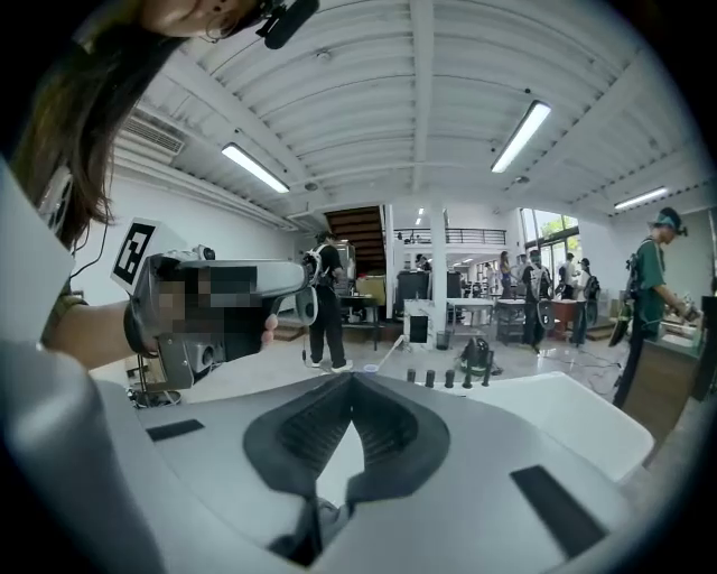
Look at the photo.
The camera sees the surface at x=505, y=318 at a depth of 2.4 m.
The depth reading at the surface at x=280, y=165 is 2.0 m.
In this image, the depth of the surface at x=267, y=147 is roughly 1.5 m.
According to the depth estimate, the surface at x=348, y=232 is 4.1 m from the camera.
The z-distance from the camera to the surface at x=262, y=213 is 2.9 m.
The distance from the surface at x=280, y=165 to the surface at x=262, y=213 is 1.2 m.
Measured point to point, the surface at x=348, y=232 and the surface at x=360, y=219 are 0.5 m apart.
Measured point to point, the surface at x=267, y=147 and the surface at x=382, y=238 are 3.1 m apart.
